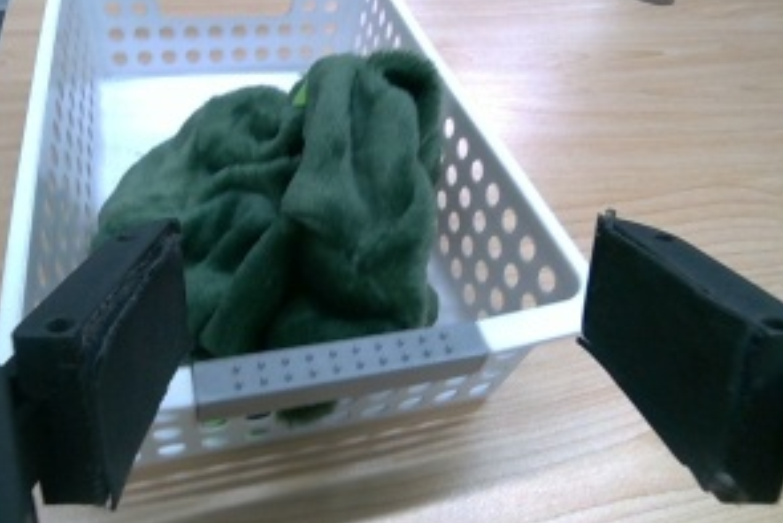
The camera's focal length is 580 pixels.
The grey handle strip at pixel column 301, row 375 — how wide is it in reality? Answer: 1.5 centimetres
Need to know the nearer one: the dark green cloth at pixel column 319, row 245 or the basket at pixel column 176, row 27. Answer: The dark green cloth
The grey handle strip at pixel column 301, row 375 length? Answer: 8.1 centimetres
